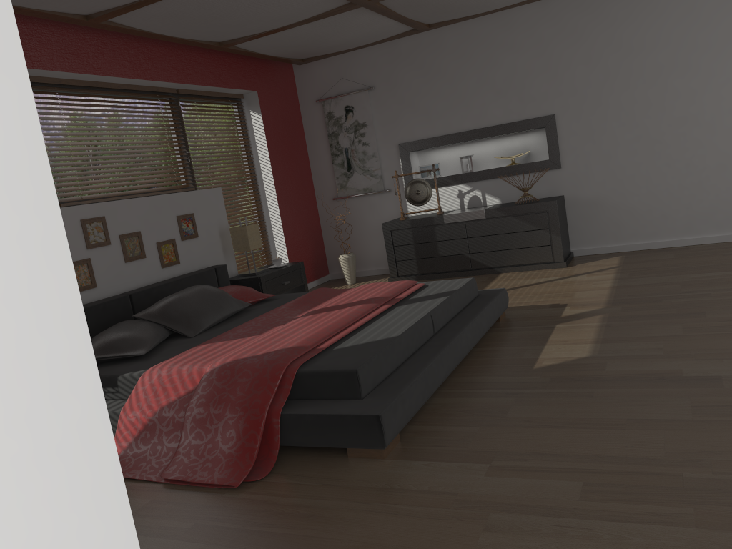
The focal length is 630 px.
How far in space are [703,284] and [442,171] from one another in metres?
3.15

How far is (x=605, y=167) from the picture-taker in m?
5.89

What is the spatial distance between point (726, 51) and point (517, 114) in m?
1.79

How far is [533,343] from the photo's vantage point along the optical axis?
3.57 meters

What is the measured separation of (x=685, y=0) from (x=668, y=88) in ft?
2.37

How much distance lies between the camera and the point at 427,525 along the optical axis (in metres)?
1.92

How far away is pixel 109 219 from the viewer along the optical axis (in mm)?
4395

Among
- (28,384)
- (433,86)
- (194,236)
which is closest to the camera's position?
(28,384)

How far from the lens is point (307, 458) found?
254 centimetres

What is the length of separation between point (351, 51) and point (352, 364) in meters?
4.64

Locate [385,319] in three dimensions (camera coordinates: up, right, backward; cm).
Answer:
(-24, 11, -339)

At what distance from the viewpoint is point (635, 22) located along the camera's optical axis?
5.55 meters

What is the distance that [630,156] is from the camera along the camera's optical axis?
228 inches

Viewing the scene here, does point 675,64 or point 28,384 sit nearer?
point 28,384

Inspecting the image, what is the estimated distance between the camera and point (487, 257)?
5.95m

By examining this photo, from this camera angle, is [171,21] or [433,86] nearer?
[171,21]

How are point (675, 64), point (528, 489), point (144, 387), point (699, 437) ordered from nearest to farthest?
point (528, 489)
point (699, 437)
point (144, 387)
point (675, 64)

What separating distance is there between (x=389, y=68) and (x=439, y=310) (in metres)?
3.83

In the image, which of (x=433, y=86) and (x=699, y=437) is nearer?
(x=699, y=437)

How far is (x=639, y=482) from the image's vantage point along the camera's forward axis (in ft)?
6.43

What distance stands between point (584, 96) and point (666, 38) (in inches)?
31.2

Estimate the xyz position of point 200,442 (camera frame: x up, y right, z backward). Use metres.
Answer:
(-0.69, -0.68, -2.61)

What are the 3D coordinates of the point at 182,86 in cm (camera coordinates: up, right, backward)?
(162, -158, -548)
